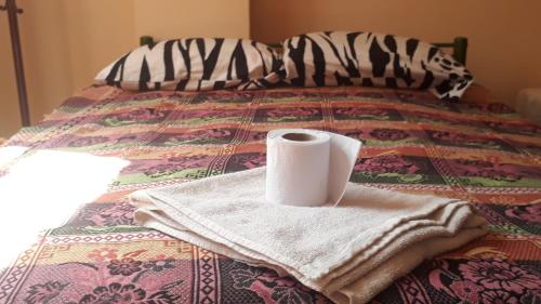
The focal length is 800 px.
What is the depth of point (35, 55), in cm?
265.9
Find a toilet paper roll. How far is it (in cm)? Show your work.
Pixel: (308, 167)
Edge pixels: (266, 175), (356, 156)
Size in the image = sqrt((356 - 266)^2 + (175 - 156)^2) = 92 px
Physical size: about 14.6 cm
Distance = focal length * physical size / size in the image = 800 * 14.6 / 92 = 127.0 cm
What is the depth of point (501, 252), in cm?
120.4
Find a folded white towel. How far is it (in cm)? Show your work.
Pixel: (313, 233)
Edge pixels: (137, 213), (482, 233)
Size in the image = sqrt((482 - 137)^2 + (233 - 213)^2) = 346 px
Physical size: about 51.5 cm
Distance = focal length * physical size / size in the image = 800 * 51.5 / 346 = 119.1 cm
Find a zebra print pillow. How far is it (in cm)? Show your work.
Pixel: (372, 62)
Edge pixels: (284, 53), (472, 77)
Size in the image = sqrt((472 - 284)^2 + (77 - 53)^2) = 190 px
Physical size: about 52.6 cm
Distance = focal length * physical size / size in the image = 800 * 52.6 / 190 = 221.5 cm
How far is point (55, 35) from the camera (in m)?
2.650
